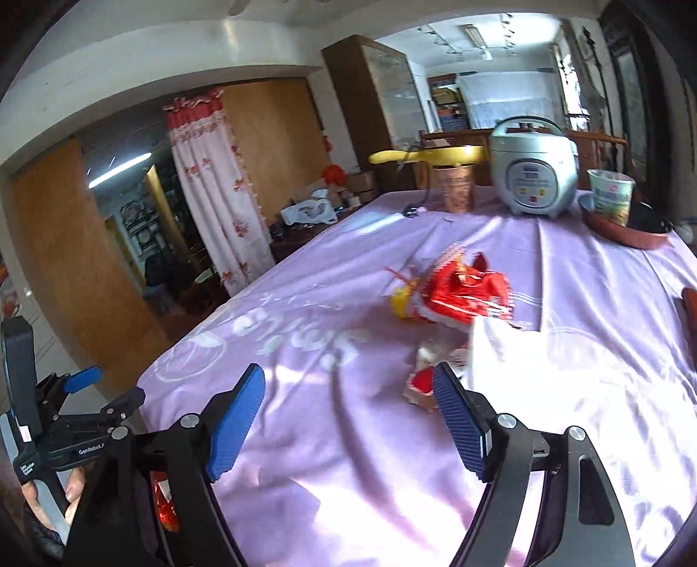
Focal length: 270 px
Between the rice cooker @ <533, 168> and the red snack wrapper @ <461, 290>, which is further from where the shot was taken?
the rice cooker
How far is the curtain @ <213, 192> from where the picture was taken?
1.60 meters
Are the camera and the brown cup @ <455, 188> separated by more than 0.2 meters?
yes
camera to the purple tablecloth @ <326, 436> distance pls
0.22 meters
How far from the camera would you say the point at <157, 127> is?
1.78 meters
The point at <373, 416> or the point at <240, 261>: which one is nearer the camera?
the point at <373, 416>
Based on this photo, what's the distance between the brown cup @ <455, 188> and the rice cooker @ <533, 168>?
0.20 meters
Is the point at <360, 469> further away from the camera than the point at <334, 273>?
no
